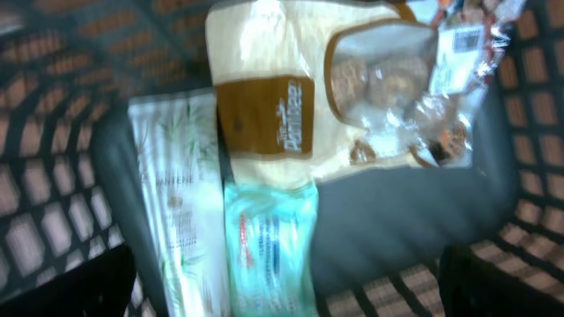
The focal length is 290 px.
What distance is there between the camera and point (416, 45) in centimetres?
20.6

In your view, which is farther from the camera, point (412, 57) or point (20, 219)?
point (412, 57)

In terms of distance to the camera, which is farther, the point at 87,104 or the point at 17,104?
the point at 87,104

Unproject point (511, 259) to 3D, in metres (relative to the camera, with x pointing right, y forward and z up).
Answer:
(0.199, 0.247, -0.087)

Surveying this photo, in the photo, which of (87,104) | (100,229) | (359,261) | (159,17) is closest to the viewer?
(159,17)

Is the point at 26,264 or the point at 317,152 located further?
the point at 317,152

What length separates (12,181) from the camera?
0.537ft

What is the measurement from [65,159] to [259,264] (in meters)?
0.172

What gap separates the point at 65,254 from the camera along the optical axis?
186 mm

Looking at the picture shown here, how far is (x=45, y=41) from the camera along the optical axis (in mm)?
132

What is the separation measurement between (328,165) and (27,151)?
0.209m

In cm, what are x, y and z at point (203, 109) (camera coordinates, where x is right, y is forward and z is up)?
(-6.7, 23.7, 4.1)

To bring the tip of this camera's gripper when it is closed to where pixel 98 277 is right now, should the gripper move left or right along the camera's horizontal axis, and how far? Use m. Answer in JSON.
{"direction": "left", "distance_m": 0.050}

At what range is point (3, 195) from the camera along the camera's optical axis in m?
0.157

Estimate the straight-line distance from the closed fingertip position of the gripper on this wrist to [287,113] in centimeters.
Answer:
12.7

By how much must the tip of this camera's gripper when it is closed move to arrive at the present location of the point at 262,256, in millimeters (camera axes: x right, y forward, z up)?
(-18, 156, -52)

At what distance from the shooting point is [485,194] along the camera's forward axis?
0.286 meters

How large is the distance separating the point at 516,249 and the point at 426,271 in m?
0.079

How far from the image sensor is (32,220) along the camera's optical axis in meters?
0.170

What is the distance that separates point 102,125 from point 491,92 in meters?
0.353

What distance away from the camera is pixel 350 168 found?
25.7cm

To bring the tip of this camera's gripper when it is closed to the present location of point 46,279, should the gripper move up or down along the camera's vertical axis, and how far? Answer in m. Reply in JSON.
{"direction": "down", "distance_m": 0.038}

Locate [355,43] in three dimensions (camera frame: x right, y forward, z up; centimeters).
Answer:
(4.9, 19.4, 7.9)

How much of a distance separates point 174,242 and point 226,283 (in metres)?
0.061

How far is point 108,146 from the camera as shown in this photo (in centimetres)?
24.7

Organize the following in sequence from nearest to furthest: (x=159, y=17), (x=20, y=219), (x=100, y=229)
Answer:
1. (x=159, y=17)
2. (x=20, y=219)
3. (x=100, y=229)

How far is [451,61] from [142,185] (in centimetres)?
26.7
